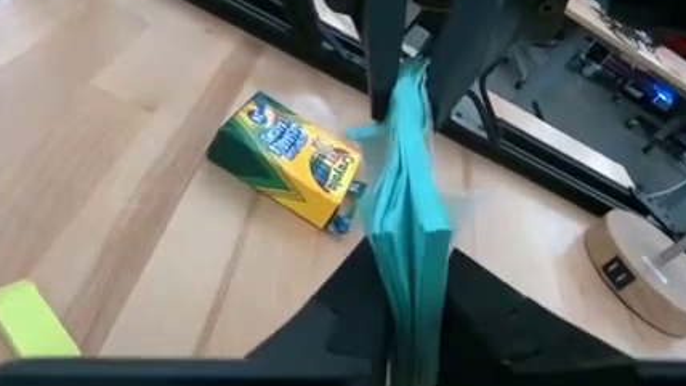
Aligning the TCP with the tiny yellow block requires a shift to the left.
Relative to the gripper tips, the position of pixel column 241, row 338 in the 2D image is lower.
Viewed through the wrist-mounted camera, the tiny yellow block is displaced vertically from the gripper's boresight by 0.094 m down.
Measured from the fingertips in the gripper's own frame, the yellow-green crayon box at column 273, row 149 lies 0.063 m left, 0.062 m down and 0.244 m forward.
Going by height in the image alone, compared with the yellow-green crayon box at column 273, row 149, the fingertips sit lower.
